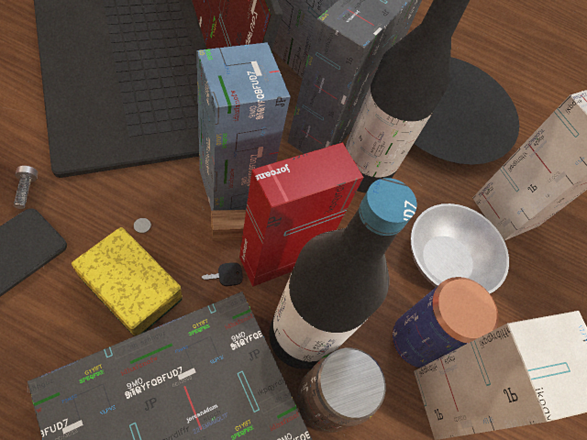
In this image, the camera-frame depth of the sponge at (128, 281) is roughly 0.494 metres.
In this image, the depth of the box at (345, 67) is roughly 0.506 metres.
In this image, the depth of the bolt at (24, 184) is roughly 0.553 metres.
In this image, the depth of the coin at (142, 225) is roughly 0.567 metres.
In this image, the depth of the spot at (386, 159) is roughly 0.576 metres.
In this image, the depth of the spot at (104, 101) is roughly 0.632 metres.
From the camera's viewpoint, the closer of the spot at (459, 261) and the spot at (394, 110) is the spot at (394, 110).
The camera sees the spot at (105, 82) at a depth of 0.647 metres.
